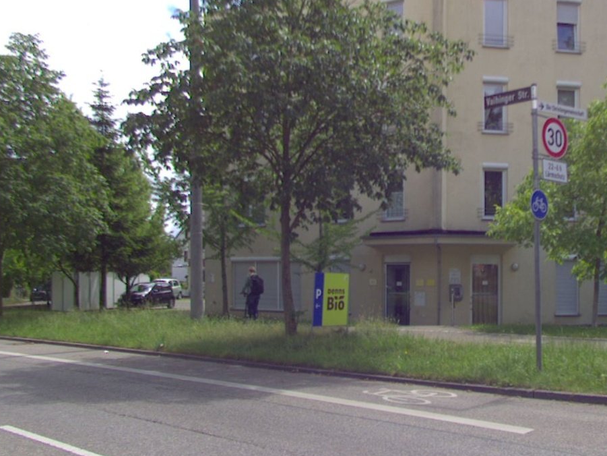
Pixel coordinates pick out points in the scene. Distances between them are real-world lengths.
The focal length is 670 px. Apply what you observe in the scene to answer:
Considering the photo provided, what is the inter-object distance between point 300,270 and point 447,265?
604cm

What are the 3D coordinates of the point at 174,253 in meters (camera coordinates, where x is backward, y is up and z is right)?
(-31.65, -1.17, -5.75)

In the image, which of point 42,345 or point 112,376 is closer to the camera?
point 112,376

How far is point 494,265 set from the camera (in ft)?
73.5

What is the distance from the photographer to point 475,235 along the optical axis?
22.3 m

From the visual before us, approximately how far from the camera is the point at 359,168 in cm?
1239

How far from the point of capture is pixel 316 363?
1134 centimetres

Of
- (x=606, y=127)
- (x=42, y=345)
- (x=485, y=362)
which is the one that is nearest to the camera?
(x=485, y=362)

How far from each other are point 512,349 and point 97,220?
17.3 m

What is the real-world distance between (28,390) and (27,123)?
621 inches

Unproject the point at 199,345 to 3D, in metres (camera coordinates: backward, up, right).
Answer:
(-14.30, -2.39, -2.14)

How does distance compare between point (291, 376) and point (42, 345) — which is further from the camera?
point (42, 345)

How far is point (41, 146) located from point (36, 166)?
1.12 metres

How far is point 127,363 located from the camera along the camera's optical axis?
1338 centimetres

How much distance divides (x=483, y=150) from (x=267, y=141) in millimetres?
11186

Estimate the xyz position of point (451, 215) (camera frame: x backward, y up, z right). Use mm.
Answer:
(-22231, 413, 4992)

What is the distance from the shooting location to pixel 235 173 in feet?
48.1

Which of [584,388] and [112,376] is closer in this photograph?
[584,388]

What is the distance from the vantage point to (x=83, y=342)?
16715mm

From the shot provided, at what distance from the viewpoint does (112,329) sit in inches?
716

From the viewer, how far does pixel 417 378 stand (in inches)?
382

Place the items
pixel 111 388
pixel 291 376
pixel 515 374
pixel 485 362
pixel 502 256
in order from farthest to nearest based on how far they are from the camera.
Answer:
pixel 502 256 → pixel 291 376 → pixel 111 388 → pixel 485 362 → pixel 515 374

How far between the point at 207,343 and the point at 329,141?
4780mm
